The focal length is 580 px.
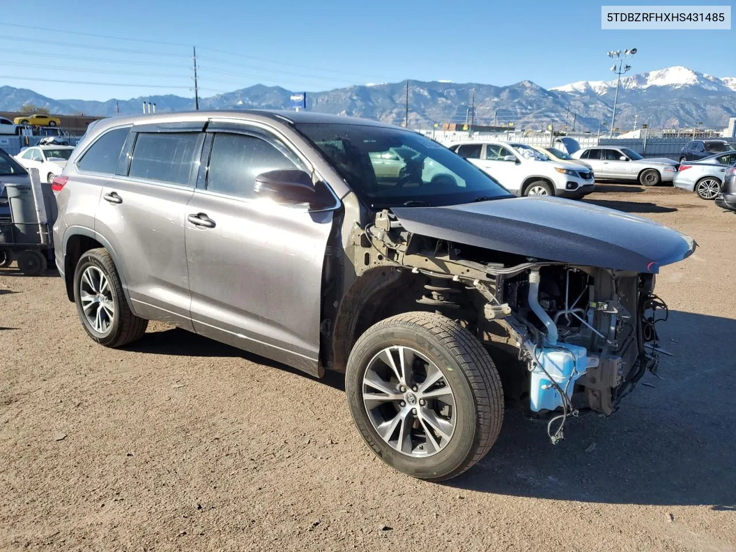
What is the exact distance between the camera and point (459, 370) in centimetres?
282

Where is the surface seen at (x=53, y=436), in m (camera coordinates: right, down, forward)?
(-1.90, 0.97, 3.53)

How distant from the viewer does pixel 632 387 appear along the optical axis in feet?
11.0

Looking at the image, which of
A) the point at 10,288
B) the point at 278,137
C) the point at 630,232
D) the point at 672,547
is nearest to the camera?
the point at 672,547

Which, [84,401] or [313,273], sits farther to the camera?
[84,401]

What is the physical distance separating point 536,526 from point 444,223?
152 centimetres

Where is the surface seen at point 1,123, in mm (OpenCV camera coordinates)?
(-27956, -11643, 44500)

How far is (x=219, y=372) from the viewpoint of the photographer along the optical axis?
14.9ft

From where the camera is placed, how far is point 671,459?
11.1 feet

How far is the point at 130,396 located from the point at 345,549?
7.21 ft

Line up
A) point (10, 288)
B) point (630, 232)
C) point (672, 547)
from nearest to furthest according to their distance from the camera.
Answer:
point (672, 547)
point (630, 232)
point (10, 288)

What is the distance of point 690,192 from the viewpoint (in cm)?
2033

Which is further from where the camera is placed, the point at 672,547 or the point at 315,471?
the point at 315,471

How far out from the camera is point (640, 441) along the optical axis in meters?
3.57

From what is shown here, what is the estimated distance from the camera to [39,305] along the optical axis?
638 centimetres

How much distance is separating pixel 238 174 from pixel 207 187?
0.28m

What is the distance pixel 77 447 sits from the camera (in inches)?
134

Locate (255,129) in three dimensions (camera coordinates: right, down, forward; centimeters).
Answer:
(-74, -96, 384)

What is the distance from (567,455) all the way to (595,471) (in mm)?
193

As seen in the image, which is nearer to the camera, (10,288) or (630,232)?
(630,232)

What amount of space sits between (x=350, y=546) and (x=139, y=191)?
3052mm

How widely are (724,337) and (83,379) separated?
554cm

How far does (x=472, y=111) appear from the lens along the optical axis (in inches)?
3061
